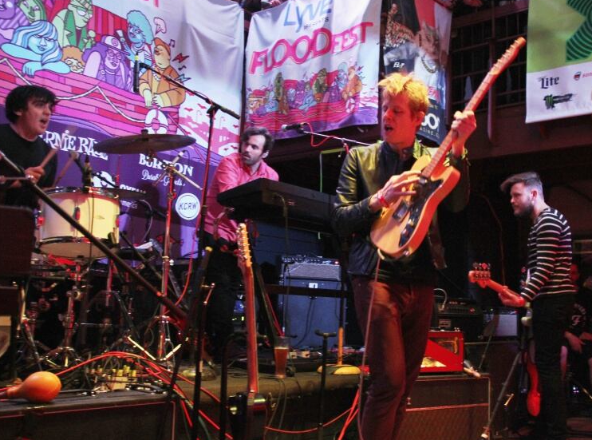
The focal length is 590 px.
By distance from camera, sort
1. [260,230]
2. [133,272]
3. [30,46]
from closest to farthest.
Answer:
[133,272], [30,46], [260,230]

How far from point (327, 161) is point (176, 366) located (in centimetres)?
561

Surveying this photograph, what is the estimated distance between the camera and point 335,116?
6503 mm

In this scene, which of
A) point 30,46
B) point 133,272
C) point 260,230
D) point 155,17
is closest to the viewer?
point 133,272

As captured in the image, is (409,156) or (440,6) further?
(440,6)

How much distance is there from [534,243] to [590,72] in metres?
2.74

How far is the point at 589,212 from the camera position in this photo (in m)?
9.05

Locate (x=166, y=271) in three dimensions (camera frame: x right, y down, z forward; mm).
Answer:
(-847, 339, 3883)

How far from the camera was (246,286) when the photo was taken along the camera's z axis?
3.17 meters

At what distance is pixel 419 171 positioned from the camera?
2.35m

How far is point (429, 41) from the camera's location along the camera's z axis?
265 inches

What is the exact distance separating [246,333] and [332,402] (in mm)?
982

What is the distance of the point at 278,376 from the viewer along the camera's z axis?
11.6ft

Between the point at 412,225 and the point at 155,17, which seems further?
the point at 155,17

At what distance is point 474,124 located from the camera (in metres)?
2.30

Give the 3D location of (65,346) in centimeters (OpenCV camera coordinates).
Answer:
(-132, 73, 341)

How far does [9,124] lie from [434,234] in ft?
9.56

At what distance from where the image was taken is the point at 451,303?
5062 millimetres

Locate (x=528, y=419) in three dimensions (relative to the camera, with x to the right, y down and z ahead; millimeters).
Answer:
(2114, 1812, 5393)

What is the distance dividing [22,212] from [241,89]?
5.36 meters

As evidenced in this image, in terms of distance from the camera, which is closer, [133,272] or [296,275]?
[133,272]

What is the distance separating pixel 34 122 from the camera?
3837 mm

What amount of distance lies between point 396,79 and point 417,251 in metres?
0.74
